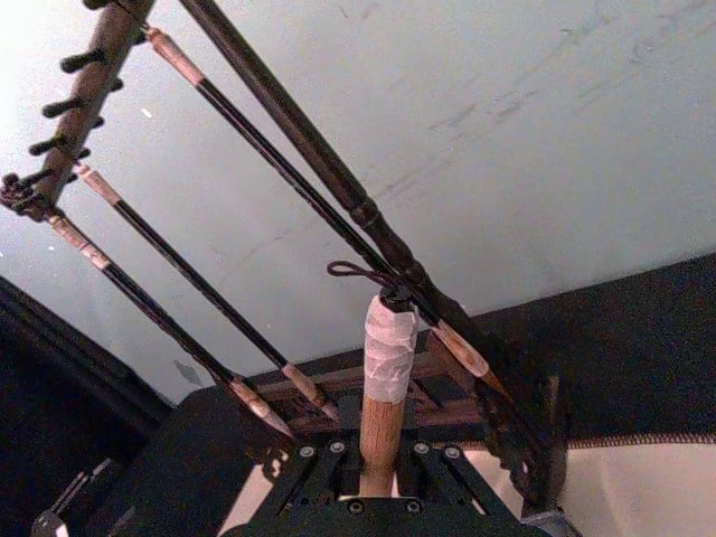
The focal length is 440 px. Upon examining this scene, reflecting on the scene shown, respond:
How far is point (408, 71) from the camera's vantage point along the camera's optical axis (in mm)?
317

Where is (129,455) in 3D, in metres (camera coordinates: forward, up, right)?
(0.951, -0.408, -0.493)

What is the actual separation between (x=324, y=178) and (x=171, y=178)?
0.36 meters

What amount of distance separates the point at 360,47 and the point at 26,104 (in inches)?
16.87

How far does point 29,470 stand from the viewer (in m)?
0.84

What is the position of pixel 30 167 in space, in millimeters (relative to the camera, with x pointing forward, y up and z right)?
(589, 138, -439)

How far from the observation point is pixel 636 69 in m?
0.26

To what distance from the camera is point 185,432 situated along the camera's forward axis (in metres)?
0.76

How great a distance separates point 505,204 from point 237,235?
1.008ft

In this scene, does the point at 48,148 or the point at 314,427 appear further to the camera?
the point at 314,427

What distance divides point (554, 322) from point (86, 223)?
0.63 meters

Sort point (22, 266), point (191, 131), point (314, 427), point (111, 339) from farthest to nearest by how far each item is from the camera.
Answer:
point (111, 339), point (22, 266), point (191, 131), point (314, 427)

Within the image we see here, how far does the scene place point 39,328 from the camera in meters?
0.91

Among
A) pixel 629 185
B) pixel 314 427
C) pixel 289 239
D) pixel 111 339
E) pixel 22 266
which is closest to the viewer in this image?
pixel 629 185

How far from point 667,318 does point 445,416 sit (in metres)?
0.17

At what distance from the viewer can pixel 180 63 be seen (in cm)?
17.9

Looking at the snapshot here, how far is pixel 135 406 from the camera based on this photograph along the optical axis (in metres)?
0.97

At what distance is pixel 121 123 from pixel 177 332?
0.26 meters

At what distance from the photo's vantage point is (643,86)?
0.27 m

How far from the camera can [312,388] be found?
32.2 cm

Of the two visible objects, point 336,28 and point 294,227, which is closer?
point 336,28

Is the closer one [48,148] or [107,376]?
[48,148]

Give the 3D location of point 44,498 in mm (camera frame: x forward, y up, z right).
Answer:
(839, -441, -598)
